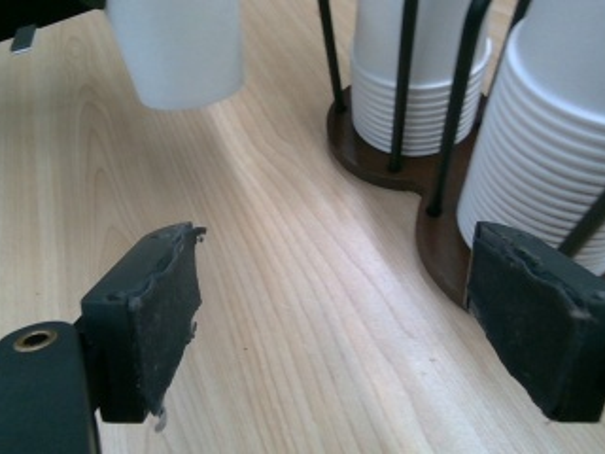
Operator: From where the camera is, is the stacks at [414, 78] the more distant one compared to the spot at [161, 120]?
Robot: No.
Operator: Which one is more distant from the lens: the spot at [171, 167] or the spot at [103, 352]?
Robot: The spot at [171, 167].
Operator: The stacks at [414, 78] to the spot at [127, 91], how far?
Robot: Around 25.6 cm.
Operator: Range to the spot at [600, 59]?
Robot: Around 11.1 cm.
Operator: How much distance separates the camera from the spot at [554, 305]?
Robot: Around 7.0 cm.
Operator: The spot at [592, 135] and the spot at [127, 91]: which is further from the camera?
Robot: The spot at [127, 91].
